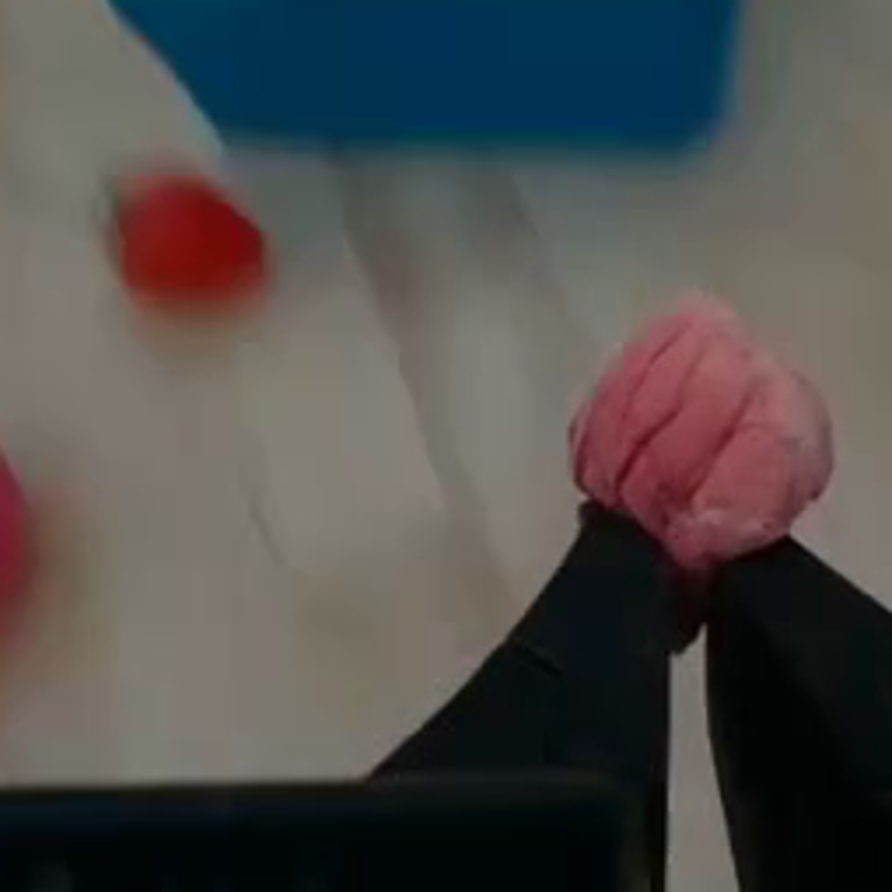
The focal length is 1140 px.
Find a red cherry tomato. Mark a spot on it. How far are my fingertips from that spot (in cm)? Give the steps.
Where the fingertips would meet: pixel (680, 566), depth ≈ 11.0 cm
Red cherry tomato: pixel (190, 239), depth ≈ 32.1 cm
Forward = object depth - fingertip depth = 32.1 - 11.0 = 21.1 cm
Right of the fingertips ≈ -11.9 cm
Down from the fingertips ≈ -5.5 cm
Straight-line distance = √(forward² + right² + down²) = √(21.1² + (-11.9)² + (-5.5)²) = 24.8 cm
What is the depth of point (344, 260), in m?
0.353
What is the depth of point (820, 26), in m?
0.386
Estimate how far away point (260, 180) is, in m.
0.381
